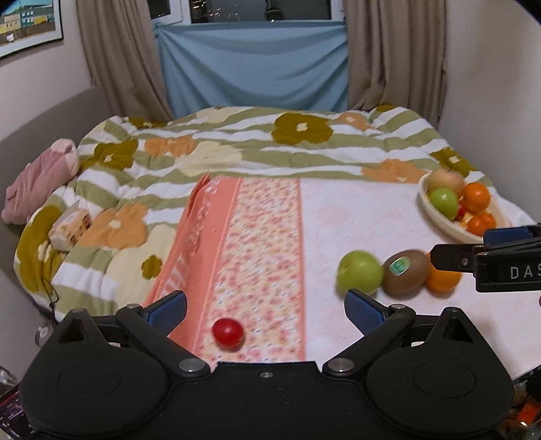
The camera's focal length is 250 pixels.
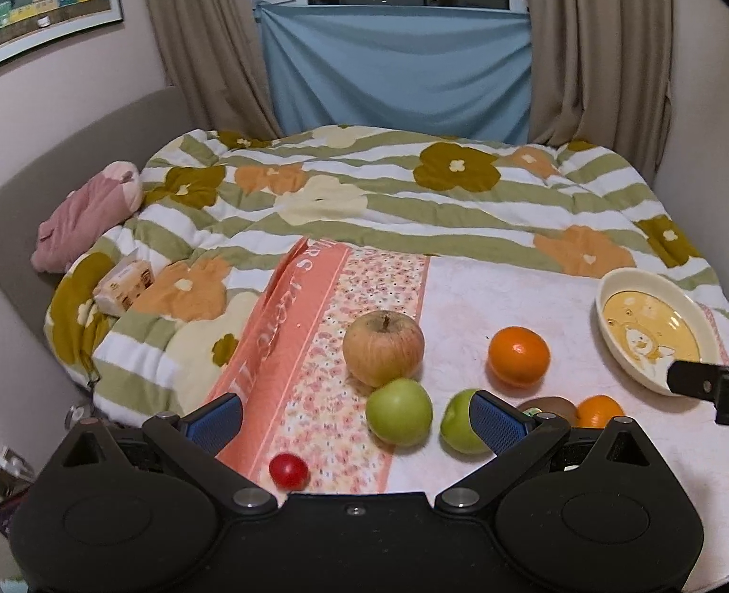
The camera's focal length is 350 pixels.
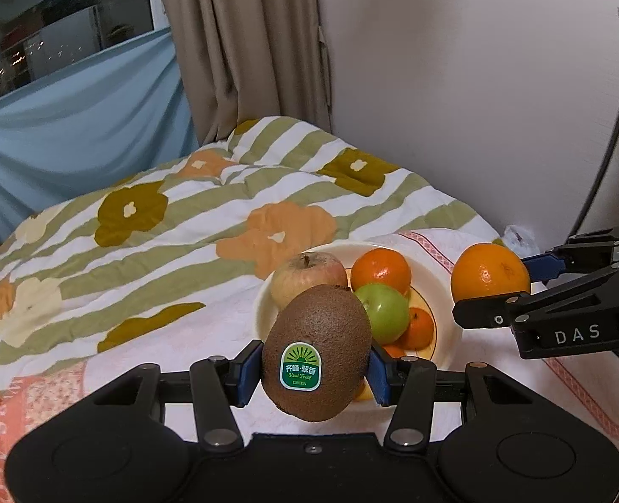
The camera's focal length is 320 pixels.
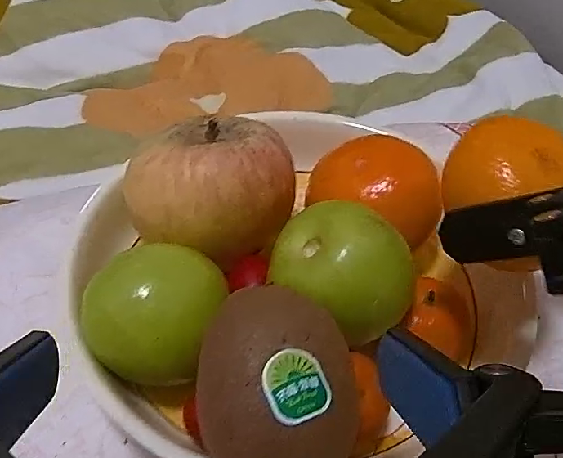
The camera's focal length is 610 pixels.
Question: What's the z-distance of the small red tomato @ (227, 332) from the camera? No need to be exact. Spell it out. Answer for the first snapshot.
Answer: twenty-three centimetres

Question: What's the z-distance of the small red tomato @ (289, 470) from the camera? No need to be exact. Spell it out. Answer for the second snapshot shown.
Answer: twenty-five centimetres

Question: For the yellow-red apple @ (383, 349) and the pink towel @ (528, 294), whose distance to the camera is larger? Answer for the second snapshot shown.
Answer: the pink towel

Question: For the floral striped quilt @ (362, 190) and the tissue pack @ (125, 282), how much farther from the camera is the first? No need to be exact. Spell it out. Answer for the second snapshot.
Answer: thirty centimetres

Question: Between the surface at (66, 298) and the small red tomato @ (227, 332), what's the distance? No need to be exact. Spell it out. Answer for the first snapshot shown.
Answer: fifty-five centimetres

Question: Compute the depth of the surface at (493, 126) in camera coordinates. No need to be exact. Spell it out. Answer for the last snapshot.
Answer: twenty-one centimetres

